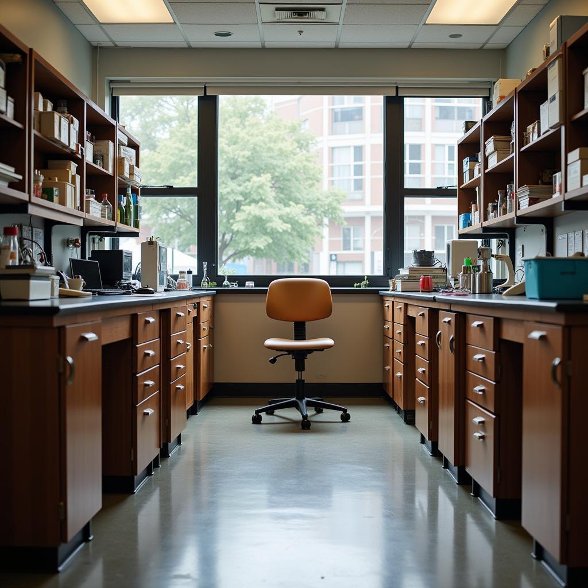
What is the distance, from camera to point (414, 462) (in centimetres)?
330

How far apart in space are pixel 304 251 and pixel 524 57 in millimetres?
2446

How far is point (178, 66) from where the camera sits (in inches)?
210

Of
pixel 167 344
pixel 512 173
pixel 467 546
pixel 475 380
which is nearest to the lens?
pixel 467 546

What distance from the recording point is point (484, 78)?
5312 millimetres

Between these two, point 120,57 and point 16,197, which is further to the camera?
point 120,57

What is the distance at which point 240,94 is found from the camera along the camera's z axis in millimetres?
5418

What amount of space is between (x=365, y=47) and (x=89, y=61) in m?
2.39

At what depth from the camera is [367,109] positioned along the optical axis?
221 inches

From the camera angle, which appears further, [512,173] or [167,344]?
[512,173]

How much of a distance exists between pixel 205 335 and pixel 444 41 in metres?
3.18

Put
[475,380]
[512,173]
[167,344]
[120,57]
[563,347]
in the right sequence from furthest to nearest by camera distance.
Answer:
[120,57] → [512,173] → [167,344] → [475,380] → [563,347]

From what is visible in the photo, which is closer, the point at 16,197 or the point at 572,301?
the point at 572,301

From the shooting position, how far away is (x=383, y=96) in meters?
5.56

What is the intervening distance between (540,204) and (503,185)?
1.16 metres

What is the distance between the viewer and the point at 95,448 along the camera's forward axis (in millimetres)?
2221

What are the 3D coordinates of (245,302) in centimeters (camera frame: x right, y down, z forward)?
(-43, 8, 540)

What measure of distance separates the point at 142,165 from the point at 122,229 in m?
1.17

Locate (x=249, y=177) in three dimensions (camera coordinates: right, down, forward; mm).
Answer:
(-417, -1091, 5684)

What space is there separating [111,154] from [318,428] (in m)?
2.40

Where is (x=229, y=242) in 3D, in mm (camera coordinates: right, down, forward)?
(-603, -480, 5656)

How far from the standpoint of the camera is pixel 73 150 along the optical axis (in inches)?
141

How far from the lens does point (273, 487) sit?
9.32 feet
